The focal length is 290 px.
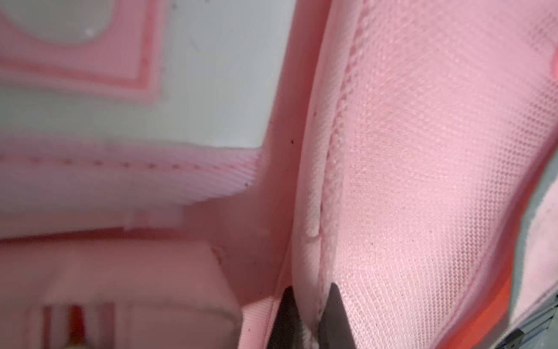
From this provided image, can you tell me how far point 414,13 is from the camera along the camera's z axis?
0.191 feet

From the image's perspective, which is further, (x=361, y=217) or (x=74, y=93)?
(x=361, y=217)

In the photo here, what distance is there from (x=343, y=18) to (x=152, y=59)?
0.04m

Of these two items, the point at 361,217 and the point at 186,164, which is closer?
the point at 186,164

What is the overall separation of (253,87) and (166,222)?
0.122ft

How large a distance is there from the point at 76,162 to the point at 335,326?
0.07m

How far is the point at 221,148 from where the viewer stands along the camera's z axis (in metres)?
0.07

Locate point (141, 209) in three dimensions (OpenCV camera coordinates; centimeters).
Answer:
(-3.0, 0.7, 6.8)

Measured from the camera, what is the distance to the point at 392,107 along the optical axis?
0.07m

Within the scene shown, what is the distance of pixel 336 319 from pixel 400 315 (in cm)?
6.6

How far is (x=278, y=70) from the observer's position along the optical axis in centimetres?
6.1

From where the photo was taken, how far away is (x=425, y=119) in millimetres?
75

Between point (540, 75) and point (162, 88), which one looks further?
point (540, 75)

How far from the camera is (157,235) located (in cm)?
7.5

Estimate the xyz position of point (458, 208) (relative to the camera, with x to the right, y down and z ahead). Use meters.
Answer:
(0.067, 0.012, 0.101)

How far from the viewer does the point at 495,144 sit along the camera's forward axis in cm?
8.8

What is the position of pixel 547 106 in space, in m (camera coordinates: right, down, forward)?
(0.091, -0.021, 0.085)

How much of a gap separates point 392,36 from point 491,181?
0.237ft

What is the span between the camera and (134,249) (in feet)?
0.23

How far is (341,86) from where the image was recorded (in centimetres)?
6.1
